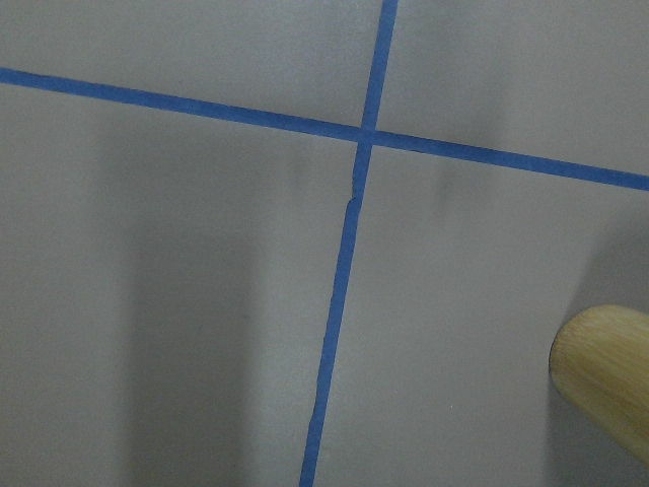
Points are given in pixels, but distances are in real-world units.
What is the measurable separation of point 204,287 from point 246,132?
4.40 inches

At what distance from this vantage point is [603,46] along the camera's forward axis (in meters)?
0.314

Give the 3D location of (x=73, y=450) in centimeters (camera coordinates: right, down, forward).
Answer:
(-18.4, 15.2, 34.1)

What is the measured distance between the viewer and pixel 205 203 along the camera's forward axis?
323 mm

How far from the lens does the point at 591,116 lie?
31.8 cm

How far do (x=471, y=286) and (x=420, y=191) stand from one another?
0.076 meters

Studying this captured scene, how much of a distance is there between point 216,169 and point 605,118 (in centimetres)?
26.8

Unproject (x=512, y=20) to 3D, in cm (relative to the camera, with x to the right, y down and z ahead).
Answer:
(12.4, -14.7, 31.2)

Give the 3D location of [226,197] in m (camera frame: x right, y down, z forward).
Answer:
(-0.068, -0.031, 0.323)

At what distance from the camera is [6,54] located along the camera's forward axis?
312 mm

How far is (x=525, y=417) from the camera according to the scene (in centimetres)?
34.0

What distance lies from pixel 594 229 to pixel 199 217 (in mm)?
275

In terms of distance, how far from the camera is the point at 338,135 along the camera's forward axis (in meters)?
0.319

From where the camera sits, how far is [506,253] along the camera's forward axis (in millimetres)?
328

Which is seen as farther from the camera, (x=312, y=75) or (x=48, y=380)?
(x=48, y=380)

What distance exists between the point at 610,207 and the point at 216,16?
0.979 feet

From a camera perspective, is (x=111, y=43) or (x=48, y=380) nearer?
(x=111, y=43)

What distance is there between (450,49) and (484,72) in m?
0.027

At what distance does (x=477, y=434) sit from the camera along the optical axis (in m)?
0.341

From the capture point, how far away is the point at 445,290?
0.330m
